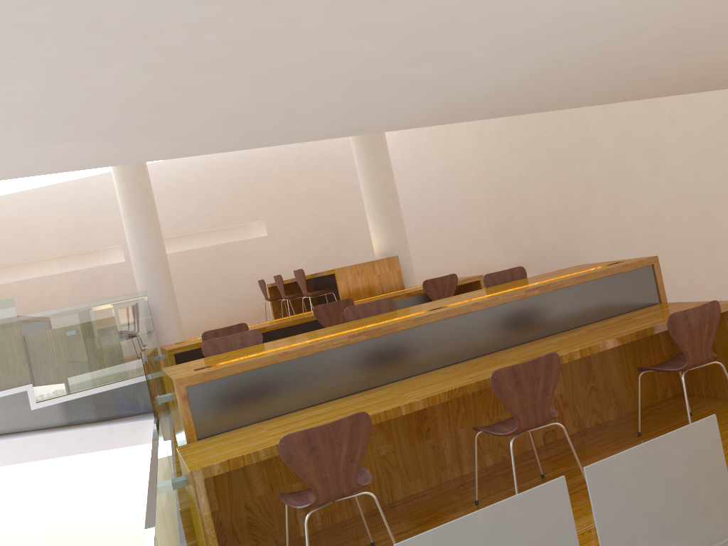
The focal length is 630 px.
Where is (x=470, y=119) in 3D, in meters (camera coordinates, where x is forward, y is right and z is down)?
(1.52, 0.26, -0.37)

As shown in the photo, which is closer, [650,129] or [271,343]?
[271,343]

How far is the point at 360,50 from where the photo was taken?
0.86m

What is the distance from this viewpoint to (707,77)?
1622 millimetres

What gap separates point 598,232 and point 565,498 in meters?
5.57

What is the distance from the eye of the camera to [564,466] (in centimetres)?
334

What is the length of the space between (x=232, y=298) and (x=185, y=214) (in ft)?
4.89

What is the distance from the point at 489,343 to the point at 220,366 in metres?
1.55

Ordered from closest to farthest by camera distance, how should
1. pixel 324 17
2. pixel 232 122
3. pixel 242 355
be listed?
pixel 324 17, pixel 232 122, pixel 242 355

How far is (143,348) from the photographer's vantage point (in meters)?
3.25

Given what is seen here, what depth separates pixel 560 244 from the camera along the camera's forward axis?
7.18 metres

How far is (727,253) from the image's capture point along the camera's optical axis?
5.31 metres

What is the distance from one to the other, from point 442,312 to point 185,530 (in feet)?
5.69

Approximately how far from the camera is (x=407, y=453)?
340cm

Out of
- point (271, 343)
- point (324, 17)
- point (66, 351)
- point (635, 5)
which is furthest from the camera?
point (66, 351)

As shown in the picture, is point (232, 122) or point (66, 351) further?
point (66, 351)

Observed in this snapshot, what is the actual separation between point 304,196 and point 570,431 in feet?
24.2

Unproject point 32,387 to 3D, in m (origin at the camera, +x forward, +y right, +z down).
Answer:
(5.49, -2.89, 0.99)

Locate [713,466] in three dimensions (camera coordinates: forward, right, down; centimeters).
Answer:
(168, 93, 52)

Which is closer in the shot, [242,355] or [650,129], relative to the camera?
[242,355]

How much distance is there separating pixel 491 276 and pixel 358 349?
1712mm

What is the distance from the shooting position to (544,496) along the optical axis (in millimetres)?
1474

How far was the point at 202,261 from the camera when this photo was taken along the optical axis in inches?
385
